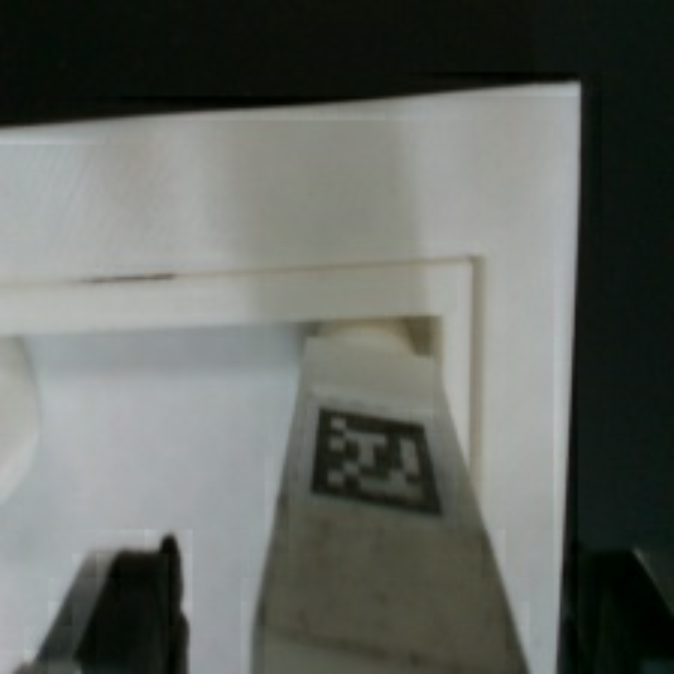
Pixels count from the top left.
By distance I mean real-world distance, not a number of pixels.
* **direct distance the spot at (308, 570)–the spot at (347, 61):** 90 millimeters
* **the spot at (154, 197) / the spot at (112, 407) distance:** 53 millimeters
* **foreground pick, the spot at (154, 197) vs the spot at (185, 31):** The spot at (154, 197)
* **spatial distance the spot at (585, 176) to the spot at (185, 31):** 112 millimeters
